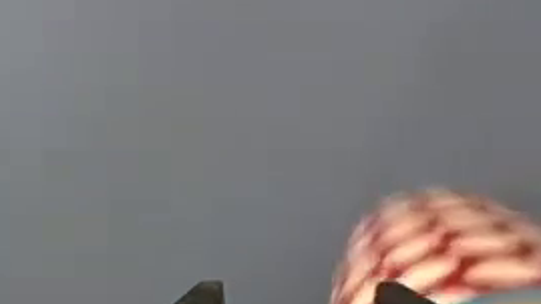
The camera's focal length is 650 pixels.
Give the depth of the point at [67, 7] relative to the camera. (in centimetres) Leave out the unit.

21.7

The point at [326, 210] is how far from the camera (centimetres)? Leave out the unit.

23.3

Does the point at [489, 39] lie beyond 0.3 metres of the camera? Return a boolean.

false

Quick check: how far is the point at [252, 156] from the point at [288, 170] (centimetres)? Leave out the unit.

1.4

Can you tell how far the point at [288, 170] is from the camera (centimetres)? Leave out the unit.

23.0

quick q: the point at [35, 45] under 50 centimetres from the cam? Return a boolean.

true

